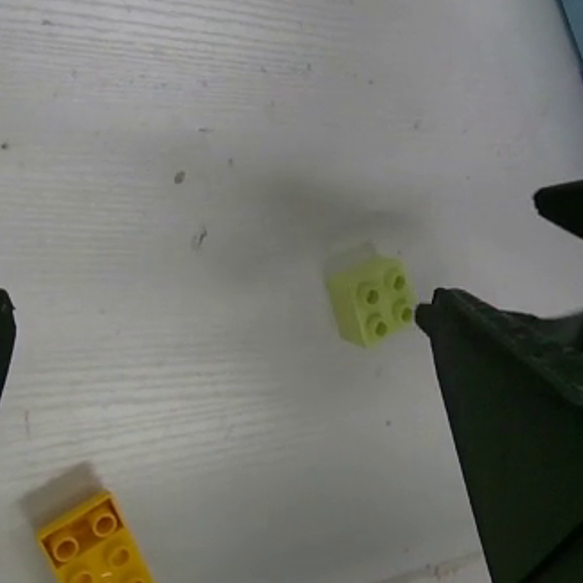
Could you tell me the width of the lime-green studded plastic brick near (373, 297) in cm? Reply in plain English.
Roughly 3.7 cm.
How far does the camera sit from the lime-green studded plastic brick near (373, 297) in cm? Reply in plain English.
Somewhere near 32.5 cm.
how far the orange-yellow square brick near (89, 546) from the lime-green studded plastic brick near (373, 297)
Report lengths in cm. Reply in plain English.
16.0 cm
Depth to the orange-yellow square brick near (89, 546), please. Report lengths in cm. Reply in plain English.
Around 26.8 cm.
